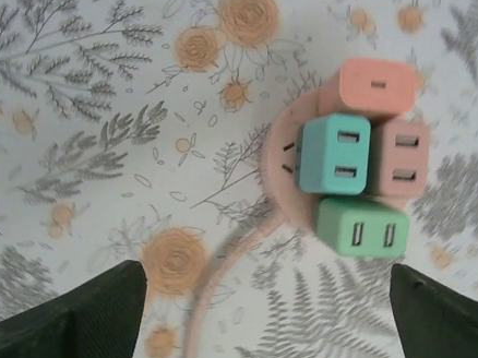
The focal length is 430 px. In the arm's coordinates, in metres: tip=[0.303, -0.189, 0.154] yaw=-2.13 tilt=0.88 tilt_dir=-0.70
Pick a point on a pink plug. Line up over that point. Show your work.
Pink plug: pixel (399, 158)
Spot straight below the gripper: (231, 244)
Error right in the picture: about 0.082 m
Error up in the picture: about 0.049 m
Picture right, in the arm's axes = (cos(yaw), sin(yaw)) = (cos(-2.13), sin(-2.13)) = (-0.531, -0.848)
Picture up, in the arm's axes = (-sin(yaw), cos(yaw)) = (0.848, -0.531)
Move = error right * picture right + error up * picture up = 0.082 * (-0.531, -0.848) + 0.049 * (0.848, -0.531) = (-0.002, -0.096) m
New position = tip + move = (0.303, -0.189) + (-0.002, -0.096) = (0.301, -0.285) m
Length of the move = sqrt((-0.002)^2 + (-0.096)^2) = 0.096 m
Lined up to begin with (within 0.02 m)? 0.096 >= 0.02, so no
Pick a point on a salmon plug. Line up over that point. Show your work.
Salmon plug: pixel (375, 87)
Spot straight below the gripper: (231, 244)
Error right in the picture: about 0.069 m
Error up in the picture: about 0.087 m
Picture right, in the arm's axes = (cos(yaw), sin(yaw)) = (cos(-2.13), sin(-2.13)) = (-0.531, -0.848)
Picture up, in the arm's axes = (-sin(yaw), cos(yaw)) = (0.848, -0.531)
Move = error right * picture right + error up * picture up = 0.069 * (-0.531, -0.848) + 0.087 * (0.848, -0.531) = (0.037, -0.105) m
New position = tip + move = (0.303, -0.189) + (0.037, -0.105) = (0.340, -0.294) m
Length of the move = sqrt(0.037^2 + (-0.105)^2) = 0.111 m
Lined up to begin with (within 0.02 m)? 0.111 >= 0.02, so no
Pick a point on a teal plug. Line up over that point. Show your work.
Teal plug: pixel (334, 154)
Spot straight below the gripper: (231, 244)
Error right in the picture: about 0.046 m
Error up in the picture: about 0.050 m
Picture right, in the arm's axes = (cos(yaw), sin(yaw)) = (cos(-2.13), sin(-2.13)) = (-0.531, -0.848)
Picture up, in the arm's axes = (-sin(yaw), cos(yaw)) = (0.848, -0.531)
Move = error right * picture right + error up * picture up = 0.046 * (-0.531, -0.848) + 0.050 * (0.848, -0.531) = (0.018, -0.066) m
New position = tip + move = (0.303, -0.189) + (0.018, -0.066) = (0.321, -0.255) m
Length of the move = sqrt(0.018^2 + (-0.066)^2) = 0.068 m
Lined up to begin with (within 0.02 m)? 0.068 >= 0.02, so no
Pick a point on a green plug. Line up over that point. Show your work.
Green plug: pixel (362, 226)
Spot straight below the gripper: (231, 244)
Error right in the picture: about 0.062 m
Error up in the picture: about 0.014 m
Picture right, in the arm's axes = (cos(yaw), sin(yaw)) = (cos(-2.13), sin(-2.13)) = (-0.531, -0.848)
Picture up, in the arm's axes = (-sin(yaw), cos(yaw)) = (0.848, -0.531)
Move = error right * picture right + error up * picture up = 0.062 * (-0.531, -0.848) + 0.014 * (0.848, -0.531) = (-0.021, -0.060) m
New position = tip + move = (0.303, -0.189) + (-0.021, -0.060) = (0.282, -0.249) m
Length of the move = sqrt((-0.021)^2 + (-0.060)^2) = 0.064 m
Lined up to begin with (within 0.02 m)? 0.064 >= 0.02, so no
